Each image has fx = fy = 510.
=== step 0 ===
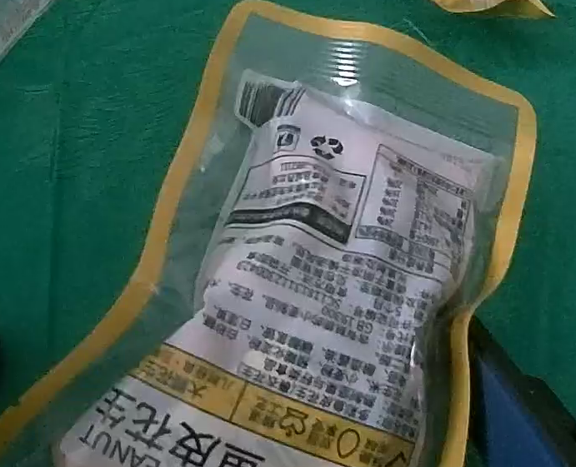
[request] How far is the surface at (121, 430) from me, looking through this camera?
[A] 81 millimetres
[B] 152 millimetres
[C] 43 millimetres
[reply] A
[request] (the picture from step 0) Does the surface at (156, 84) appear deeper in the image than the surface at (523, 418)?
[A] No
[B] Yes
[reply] B
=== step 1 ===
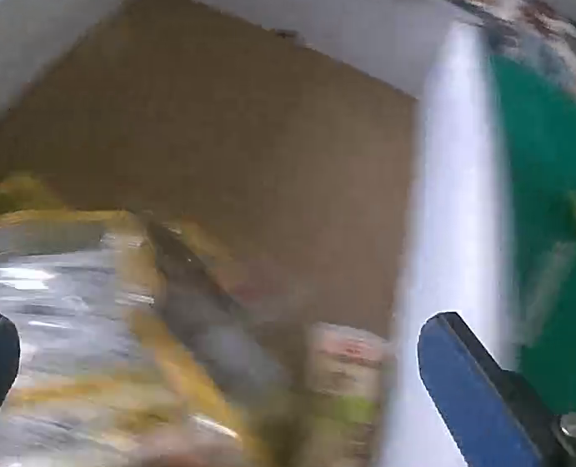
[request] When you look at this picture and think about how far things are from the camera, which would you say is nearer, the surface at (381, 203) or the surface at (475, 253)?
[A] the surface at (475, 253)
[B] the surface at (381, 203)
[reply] A
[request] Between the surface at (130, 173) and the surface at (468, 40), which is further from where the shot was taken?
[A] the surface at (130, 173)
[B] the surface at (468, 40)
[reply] B
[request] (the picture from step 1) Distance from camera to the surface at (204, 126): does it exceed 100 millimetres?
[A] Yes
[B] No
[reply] A
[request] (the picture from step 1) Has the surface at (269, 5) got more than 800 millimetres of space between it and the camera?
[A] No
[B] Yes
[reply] A
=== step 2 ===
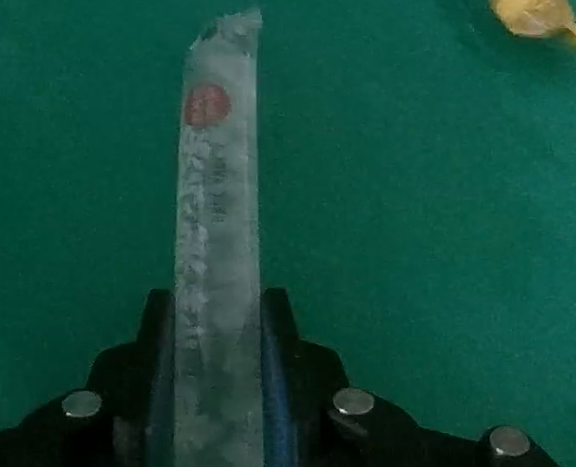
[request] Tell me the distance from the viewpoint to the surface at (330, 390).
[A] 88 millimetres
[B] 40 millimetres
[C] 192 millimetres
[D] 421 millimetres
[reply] A
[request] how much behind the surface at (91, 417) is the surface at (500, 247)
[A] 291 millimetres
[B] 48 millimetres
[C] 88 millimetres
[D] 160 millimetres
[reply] C
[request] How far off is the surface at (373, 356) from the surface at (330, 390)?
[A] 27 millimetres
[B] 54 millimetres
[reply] B
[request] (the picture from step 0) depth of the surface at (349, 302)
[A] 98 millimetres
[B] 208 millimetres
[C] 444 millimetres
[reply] A
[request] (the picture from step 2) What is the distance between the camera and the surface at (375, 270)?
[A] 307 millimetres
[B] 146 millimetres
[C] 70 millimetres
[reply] B
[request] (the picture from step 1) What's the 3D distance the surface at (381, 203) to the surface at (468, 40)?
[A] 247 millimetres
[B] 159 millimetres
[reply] B
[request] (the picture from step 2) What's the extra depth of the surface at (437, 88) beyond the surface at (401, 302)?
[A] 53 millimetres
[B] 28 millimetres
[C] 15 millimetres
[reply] B
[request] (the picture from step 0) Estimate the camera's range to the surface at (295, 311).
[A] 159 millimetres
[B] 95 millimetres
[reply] B
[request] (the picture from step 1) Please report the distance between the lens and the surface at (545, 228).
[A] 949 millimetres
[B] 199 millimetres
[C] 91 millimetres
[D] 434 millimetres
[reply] D
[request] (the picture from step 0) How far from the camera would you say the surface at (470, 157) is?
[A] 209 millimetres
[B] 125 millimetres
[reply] B
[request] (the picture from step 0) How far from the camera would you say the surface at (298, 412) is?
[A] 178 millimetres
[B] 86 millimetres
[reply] B
